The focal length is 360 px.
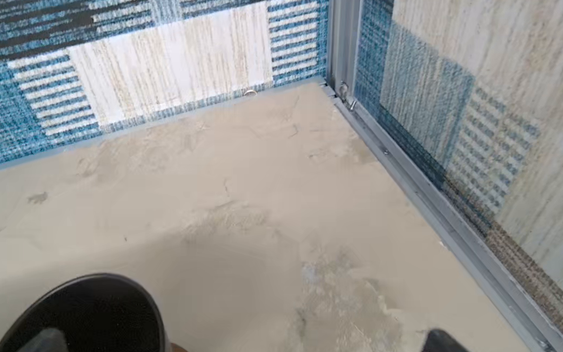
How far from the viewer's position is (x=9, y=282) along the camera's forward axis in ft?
1.058

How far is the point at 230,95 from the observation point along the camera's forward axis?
0.525 metres

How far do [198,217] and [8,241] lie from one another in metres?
0.197

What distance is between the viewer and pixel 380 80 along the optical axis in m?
0.485

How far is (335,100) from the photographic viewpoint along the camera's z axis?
1.649 ft

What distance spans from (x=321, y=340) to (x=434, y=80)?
0.865 feet

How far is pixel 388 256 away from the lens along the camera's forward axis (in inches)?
13.13

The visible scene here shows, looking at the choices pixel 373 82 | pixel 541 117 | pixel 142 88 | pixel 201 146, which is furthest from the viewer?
pixel 373 82

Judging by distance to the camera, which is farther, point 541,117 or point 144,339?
point 541,117

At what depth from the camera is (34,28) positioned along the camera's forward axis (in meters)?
0.381

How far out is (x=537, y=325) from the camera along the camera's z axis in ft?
1.079

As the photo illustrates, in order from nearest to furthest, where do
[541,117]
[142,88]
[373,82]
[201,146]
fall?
[541,117], [201,146], [142,88], [373,82]

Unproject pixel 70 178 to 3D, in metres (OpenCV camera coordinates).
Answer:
(-0.248, 0.003, 0.406)

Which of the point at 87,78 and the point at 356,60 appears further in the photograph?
the point at 356,60

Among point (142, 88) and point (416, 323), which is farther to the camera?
point (142, 88)

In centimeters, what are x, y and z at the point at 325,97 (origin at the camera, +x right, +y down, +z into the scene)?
(5.6, -9.9, 48.9)

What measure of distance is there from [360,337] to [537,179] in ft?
0.594

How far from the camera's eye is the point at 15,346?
7.18 inches

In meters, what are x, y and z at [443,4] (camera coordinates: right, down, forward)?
(0.148, -0.150, 0.346)

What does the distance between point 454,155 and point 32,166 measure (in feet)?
1.588

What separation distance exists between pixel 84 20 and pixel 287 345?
0.387 m

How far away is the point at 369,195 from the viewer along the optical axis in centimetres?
37.8

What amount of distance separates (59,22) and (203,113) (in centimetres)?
19.7
